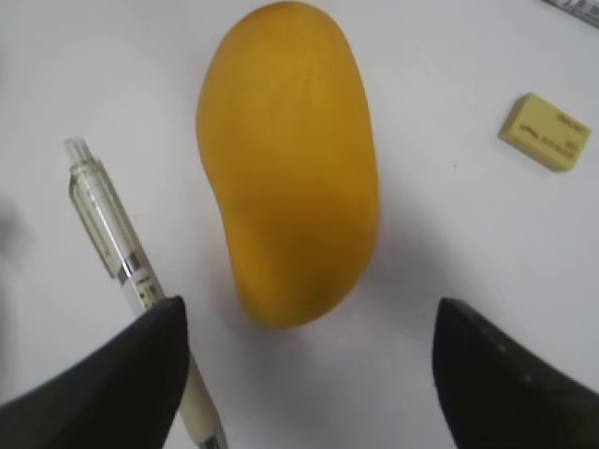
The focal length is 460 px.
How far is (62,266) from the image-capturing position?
194 mm

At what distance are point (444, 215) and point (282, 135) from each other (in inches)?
3.72

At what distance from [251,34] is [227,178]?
1.97 inches

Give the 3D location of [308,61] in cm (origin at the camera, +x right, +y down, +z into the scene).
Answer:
(0.3, -4.9, 15.3)

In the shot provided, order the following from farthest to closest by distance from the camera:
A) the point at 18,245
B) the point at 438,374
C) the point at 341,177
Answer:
the point at 18,245 → the point at 341,177 → the point at 438,374

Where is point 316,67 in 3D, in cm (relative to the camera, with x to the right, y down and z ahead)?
(0.6, -4.7, 15.3)

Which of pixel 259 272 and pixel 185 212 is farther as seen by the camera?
pixel 185 212

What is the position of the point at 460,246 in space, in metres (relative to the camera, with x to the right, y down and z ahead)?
(0.072, 0.017, 0.207)

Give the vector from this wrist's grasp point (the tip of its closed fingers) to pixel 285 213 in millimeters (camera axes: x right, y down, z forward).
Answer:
(-7, -33, 29)

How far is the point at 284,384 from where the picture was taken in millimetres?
199

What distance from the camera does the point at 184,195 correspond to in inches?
7.81

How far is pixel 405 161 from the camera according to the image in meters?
0.21

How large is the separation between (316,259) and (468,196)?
9.4 cm

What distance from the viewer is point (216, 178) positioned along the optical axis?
0.17 meters

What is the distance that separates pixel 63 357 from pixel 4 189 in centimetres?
7.4

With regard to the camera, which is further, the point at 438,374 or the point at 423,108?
the point at 423,108

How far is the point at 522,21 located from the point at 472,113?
0.05 meters

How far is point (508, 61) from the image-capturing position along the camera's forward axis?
210 millimetres

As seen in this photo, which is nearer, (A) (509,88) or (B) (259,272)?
(B) (259,272)

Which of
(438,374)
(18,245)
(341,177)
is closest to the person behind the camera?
(438,374)

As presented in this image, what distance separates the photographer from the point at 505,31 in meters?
0.21

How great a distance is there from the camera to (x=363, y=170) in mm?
160

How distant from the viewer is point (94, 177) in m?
0.19

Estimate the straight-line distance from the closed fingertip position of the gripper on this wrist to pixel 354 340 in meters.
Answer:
0.09

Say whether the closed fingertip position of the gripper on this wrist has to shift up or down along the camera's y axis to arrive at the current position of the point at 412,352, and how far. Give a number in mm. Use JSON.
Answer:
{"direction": "down", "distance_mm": 28}

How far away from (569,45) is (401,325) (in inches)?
5.86

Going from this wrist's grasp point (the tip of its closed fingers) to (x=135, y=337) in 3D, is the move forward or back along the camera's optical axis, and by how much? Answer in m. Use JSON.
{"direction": "back", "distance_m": 0.025}
